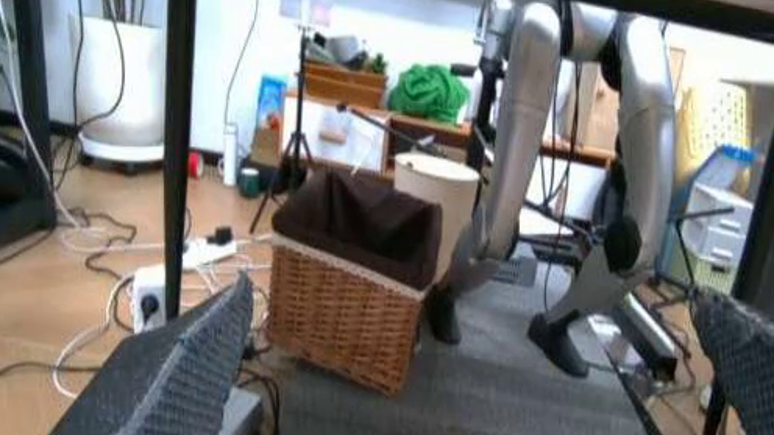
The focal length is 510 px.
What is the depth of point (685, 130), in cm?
224.8
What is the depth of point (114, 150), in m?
2.167
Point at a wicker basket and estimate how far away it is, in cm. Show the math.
Location: (347, 318)
Edge pixels: (272, 289), (412, 345)
Span in the image = √((412 - 272)² + (345 - 289)²) = 151 px
Physical span ≈ 28.8 cm
Distance from the camera = focal length × physical span / span in the image = 510 × 28.8 / 151 = 97.3 cm
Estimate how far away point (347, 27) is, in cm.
245.9
